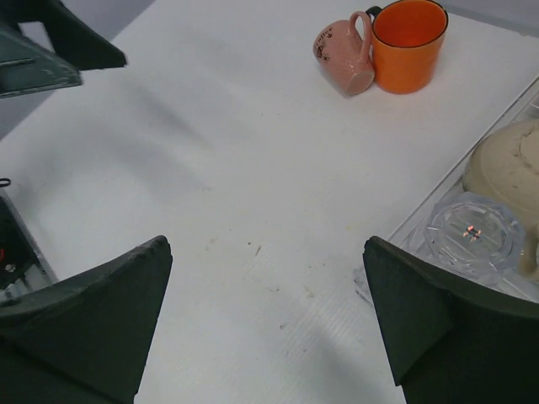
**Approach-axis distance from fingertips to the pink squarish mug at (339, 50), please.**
around 14.5 in

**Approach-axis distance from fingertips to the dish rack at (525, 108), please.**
around 10.6 in

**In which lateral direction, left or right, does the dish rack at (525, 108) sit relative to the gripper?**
right

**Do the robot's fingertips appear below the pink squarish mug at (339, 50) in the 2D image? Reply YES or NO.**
YES

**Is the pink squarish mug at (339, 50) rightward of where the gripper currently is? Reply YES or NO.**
YES

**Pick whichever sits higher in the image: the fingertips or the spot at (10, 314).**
the fingertips

